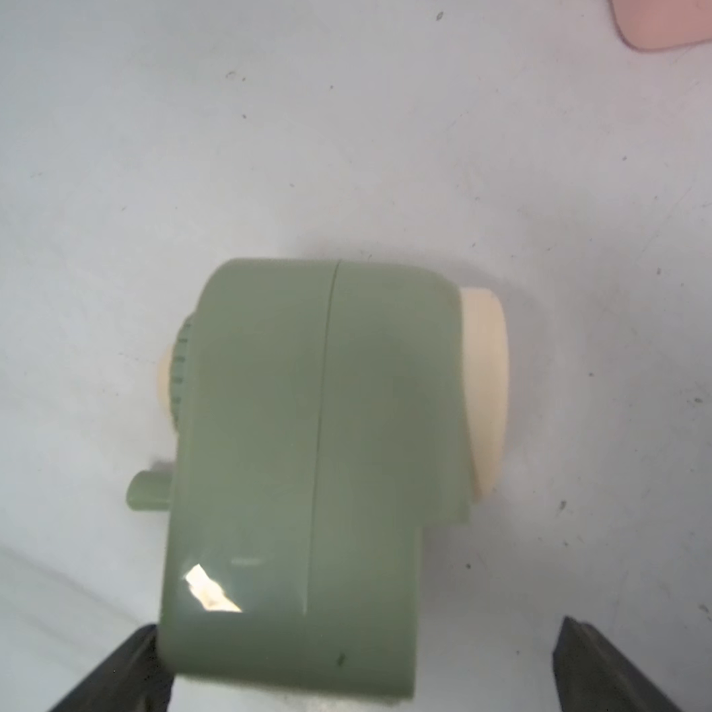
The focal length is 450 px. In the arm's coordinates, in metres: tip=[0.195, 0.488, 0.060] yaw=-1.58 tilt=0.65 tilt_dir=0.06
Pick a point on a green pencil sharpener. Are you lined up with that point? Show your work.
Green pencil sharpener: pixel (315, 443)
Spot straight below the gripper: (366, 649)
Error right in the picture ≈ -0.008 m
Error up in the picture ≈ 0.039 m
Picture right, in the arm's axes = (cos(yaw), sin(yaw)) = (cos(-1.58), sin(-1.58)) = (-0.009, -1.000)
Picture up, in the arm's axes = (-sin(yaw), cos(yaw)) = (1.000, -0.009)
Move = error right · picture right + error up · picture up = -0.008 · (-0.009, -1.000) + 0.039 · (1.000, -0.009) = (0.039, 0.008) m
New position = tip + move = (0.195, 0.488) + (0.039, 0.008) = (0.234, 0.496) m
Length of the move = √(0.039² + 0.008²) = 0.040 m
Lined up (within 0.02 m)? 0.040 ≥ 0.02, so no
